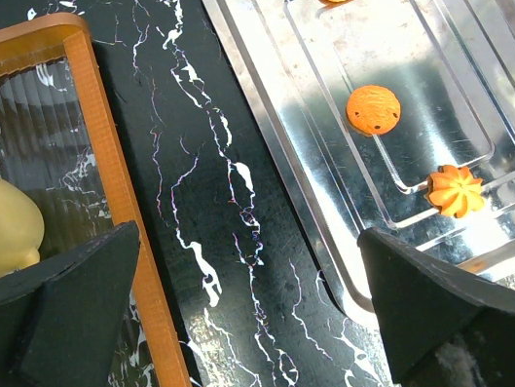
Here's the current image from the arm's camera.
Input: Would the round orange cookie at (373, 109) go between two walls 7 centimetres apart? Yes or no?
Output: Yes
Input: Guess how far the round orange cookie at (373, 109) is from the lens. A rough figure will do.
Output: Estimated at 31 centimetres.
